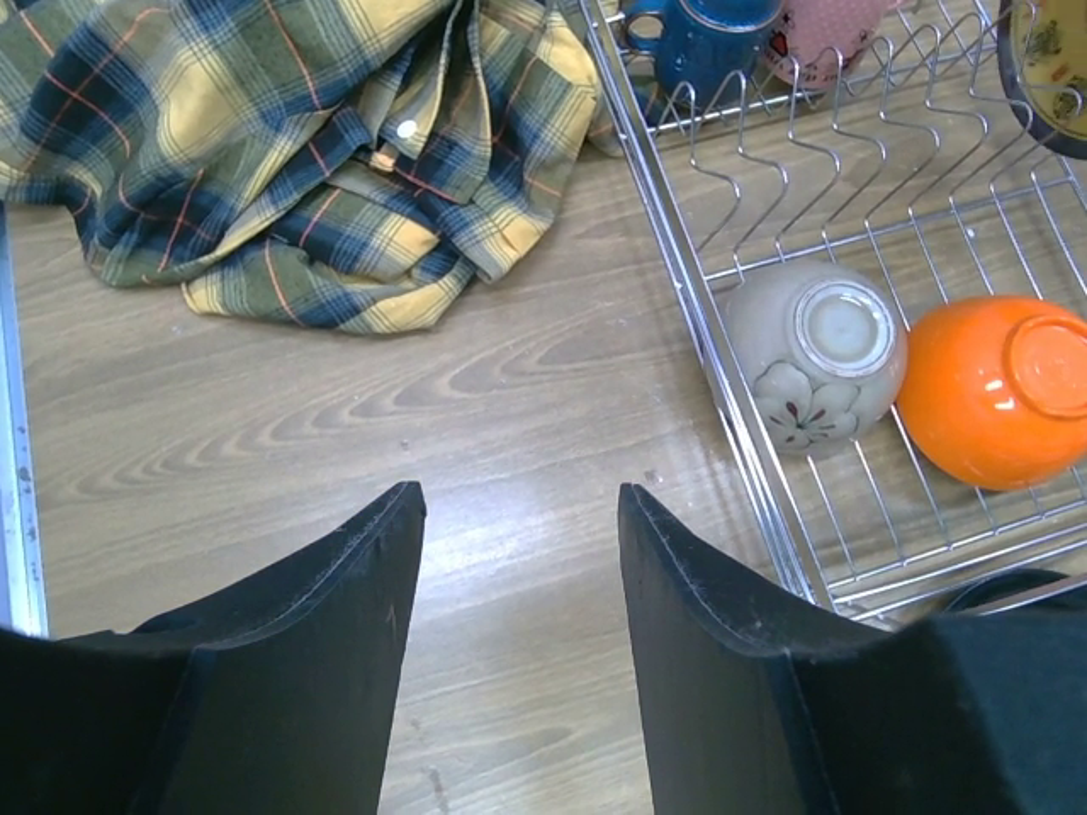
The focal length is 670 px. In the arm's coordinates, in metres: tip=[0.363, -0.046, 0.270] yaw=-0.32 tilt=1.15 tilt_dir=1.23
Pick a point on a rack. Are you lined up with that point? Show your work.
Rack: pixel (904, 174)
Where the gripper would land if lowered vertically: (524, 565)
Error right in the picture: about 0.263 m
Error up in the picture: about 0.263 m
Picture right, in the arm's axes = (cos(yaw), sin(yaw)) = (cos(-0.32), sin(-0.32)) = (0.949, -0.315)
Picture up, in the arm's axes = (-sin(yaw), cos(yaw)) = (0.315, 0.949)
Move = error right * picture right + error up * picture up = 0.263 * (0.949, -0.315) + 0.263 * (0.315, 0.949) = (0.332, 0.167) m
Target = tip + move = (0.363, -0.046) + (0.332, 0.167) = (0.695, 0.121) m
Distance to move = sqrt(0.332^2 + 0.167^2) = 0.372 m
Lined up (within 0.02 m)? 0.372 >= 0.02, so no
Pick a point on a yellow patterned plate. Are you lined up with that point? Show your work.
Yellow patterned plate: pixel (1043, 34)
Where the gripper would land if lowered vertically: (524, 565)
Error right in the picture: about 0.287 m
Error up in the picture: about 0.279 m
Picture right, in the arm's axes = (cos(yaw), sin(yaw)) = (cos(-0.32), sin(-0.32)) = (0.949, -0.315)
Picture up, in the arm's axes = (-sin(yaw), cos(yaw)) = (0.315, 0.949)
Move = error right * picture right + error up * picture up = 0.287 * (0.949, -0.315) + 0.279 * (0.315, 0.949) = (0.360, 0.174) m
Target = tip + move = (0.363, -0.046) + (0.360, 0.174) = (0.723, 0.128) m
Distance to move = sqrt(0.360^2 + 0.174^2) = 0.400 m
Lined up (within 0.02 m)? 0.400 >= 0.02, so no
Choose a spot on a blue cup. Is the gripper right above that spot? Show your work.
Blue cup: pixel (710, 38)
Where the gripper would land if lowered vertically: (524, 565)
Error right in the picture: about 0.106 m
Error up in the picture: about 0.291 m
Picture right, in the arm's axes = (cos(yaw), sin(yaw)) = (cos(-0.32), sin(-0.32)) = (0.949, -0.315)
Picture up, in the arm's axes = (-sin(yaw), cos(yaw)) = (0.315, 0.949)
Move = error right * picture right + error up * picture up = 0.106 * (0.949, -0.315) + 0.291 * (0.315, 0.949) = (0.192, 0.243) m
Target = tip + move = (0.363, -0.046) + (0.192, 0.243) = (0.555, 0.197) m
Distance to move = sqrt(0.192^2 + 0.243^2) = 0.310 m
Lined up (within 0.02 m)? 0.310 >= 0.02, so no
